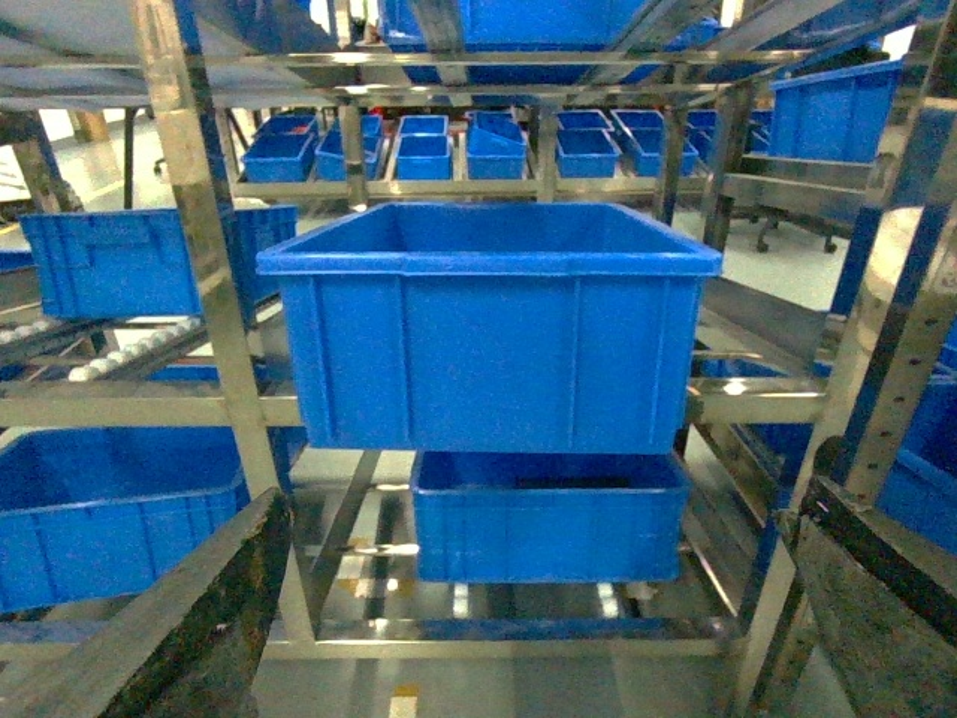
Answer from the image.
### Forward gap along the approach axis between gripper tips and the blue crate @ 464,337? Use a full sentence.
The remaining forward travel before the fingers are even with the blue crate @ 464,337 is 0.345 metres.

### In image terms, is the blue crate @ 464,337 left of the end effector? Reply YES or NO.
YES.

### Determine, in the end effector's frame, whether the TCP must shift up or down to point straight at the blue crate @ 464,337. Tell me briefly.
The gripper should go down.

